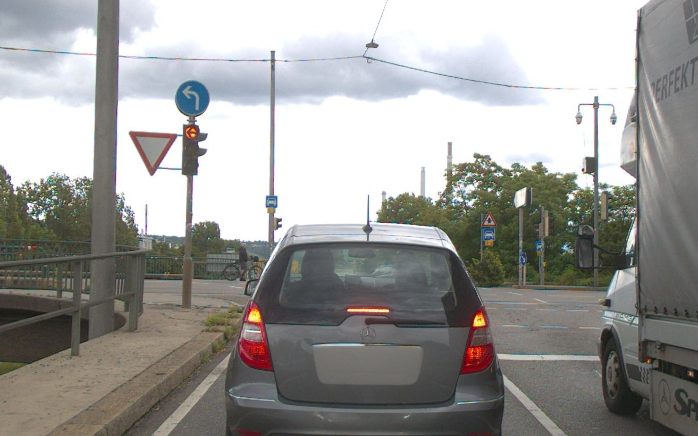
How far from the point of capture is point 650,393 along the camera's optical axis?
22.3ft

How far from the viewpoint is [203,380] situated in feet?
28.6

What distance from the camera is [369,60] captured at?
37.2 meters

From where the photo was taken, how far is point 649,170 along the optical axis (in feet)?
20.3

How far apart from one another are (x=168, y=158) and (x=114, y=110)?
3657 millimetres

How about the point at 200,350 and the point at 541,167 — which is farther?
the point at 541,167

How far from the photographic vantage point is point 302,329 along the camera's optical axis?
16.6 ft

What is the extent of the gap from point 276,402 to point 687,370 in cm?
287

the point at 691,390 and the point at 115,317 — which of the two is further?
the point at 115,317

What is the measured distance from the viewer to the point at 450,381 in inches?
200

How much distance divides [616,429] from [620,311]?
3.79 feet

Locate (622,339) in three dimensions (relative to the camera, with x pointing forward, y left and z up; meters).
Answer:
(7.73, -2.49, -1.06)

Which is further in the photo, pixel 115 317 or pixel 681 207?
pixel 115 317

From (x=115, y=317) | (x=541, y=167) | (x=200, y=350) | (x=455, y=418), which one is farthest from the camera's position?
(x=541, y=167)

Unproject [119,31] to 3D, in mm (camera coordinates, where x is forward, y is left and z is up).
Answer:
(11810, 3123, 2412)

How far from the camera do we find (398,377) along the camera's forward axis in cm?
519

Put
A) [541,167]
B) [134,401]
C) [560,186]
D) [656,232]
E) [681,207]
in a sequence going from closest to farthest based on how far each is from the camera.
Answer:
[681,207]
[656,232]
[134,401]
[560,186]
[541,167]

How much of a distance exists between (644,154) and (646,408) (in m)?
2.15

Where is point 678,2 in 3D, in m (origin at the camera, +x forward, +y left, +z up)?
(5.69, -2.20, 1.37)

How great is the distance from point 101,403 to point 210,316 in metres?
7.54

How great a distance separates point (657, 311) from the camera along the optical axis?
606 centimetres

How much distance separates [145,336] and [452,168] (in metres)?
67.1

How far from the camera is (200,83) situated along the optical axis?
15410 mm
